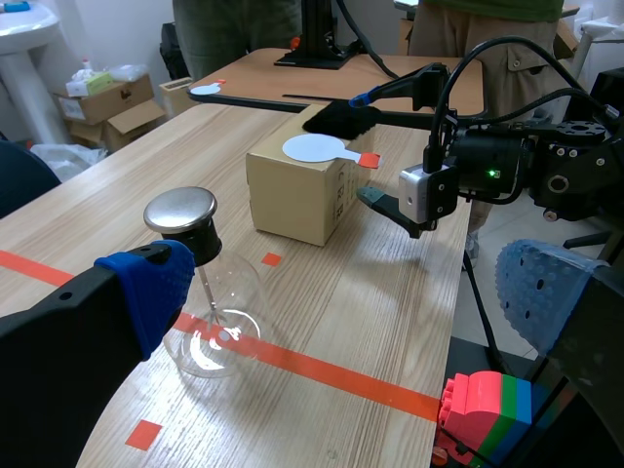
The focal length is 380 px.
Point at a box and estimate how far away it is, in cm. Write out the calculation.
Position in the image: (299, 200)
Edge pixels: (267, 138), (334, 228)
Apparent size = √((334 - 267)² + (228 - 138)²) = 112 px
True size ≈ 13.2 cm
Depth = focal length · true size / apparent size = 380 · 13.2 / 112 = 44.8 cm
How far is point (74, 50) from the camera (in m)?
1.976
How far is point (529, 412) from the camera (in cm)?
25.5
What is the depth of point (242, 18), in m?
1.164
